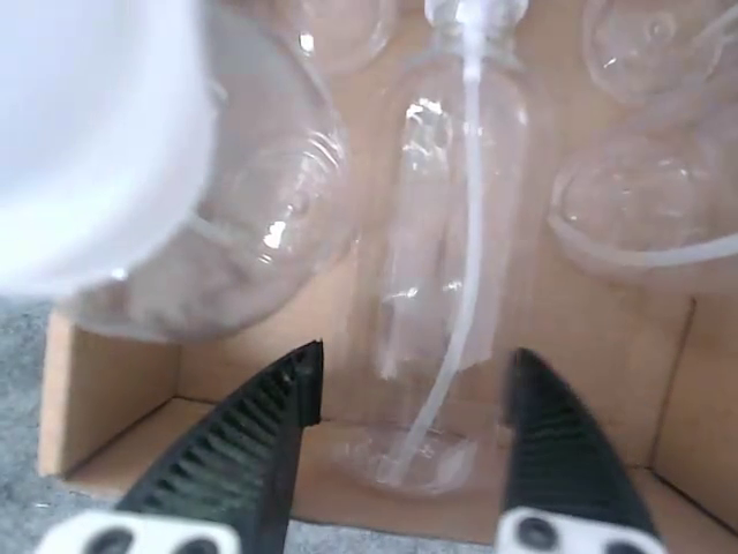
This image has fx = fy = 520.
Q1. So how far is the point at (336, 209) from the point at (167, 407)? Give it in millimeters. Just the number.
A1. 80

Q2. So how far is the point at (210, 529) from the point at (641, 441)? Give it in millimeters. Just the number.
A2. 139

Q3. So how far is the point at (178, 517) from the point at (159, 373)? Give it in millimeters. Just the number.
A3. 87

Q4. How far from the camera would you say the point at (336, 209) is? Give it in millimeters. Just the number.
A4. 164

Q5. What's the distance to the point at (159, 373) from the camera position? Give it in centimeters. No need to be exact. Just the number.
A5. 16

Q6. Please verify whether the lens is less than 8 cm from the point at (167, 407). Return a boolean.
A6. false

